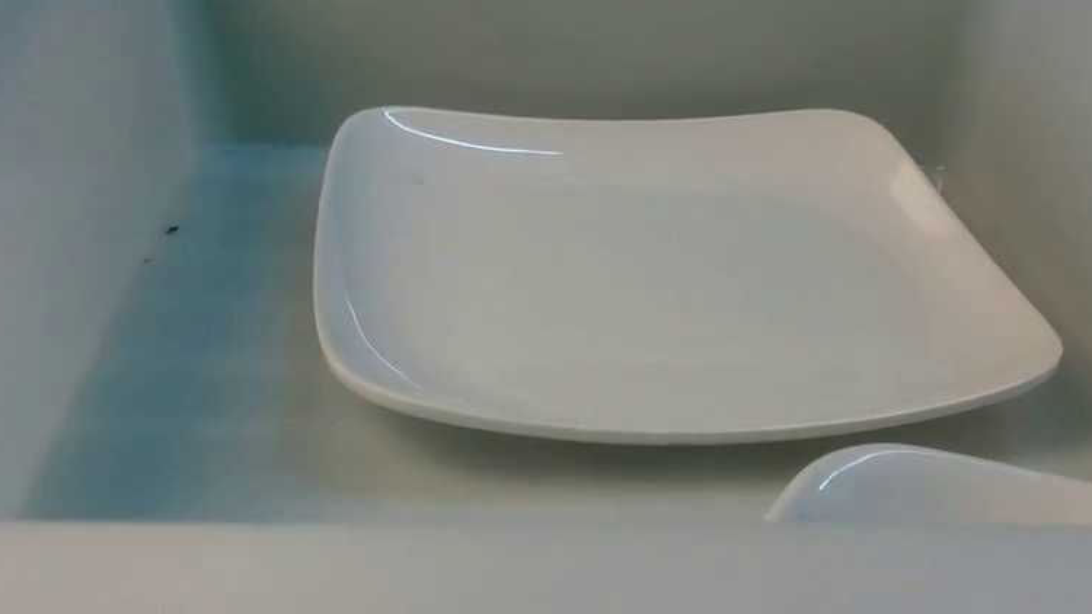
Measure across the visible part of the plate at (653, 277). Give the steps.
True span ≈ 26.0 cm
Edge pixels: (313, 274), (1009, 279)
Span in pixels = √((1009 − 313)² + (279 − 274)²) = 696 px
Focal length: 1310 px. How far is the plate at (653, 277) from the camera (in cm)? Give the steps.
Depth = focal length × true span ÷ span in pixels = 1310 × 26.0 ÷ 696 = 48.9 cm
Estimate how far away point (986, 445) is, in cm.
42.7
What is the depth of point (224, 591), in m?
0.12
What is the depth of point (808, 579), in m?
0.13
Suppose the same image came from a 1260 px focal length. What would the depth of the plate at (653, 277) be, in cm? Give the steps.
Depth = focal length × true span ÷ span in pixels = 1260 × 26.0 ÷ 696 = 47.1 cm
